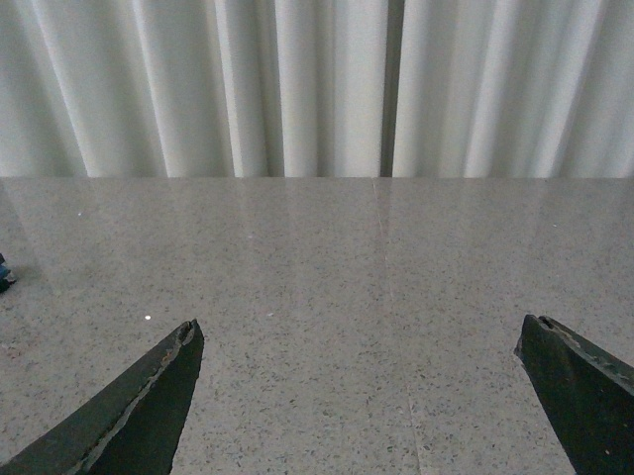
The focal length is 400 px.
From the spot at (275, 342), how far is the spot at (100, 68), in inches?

20.8in

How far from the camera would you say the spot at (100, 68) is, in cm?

59.1cm

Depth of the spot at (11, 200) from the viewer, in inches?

22.5in

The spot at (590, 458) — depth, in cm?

7.9cm

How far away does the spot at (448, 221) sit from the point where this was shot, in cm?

50.5cm

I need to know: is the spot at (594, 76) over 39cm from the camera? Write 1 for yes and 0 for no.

1

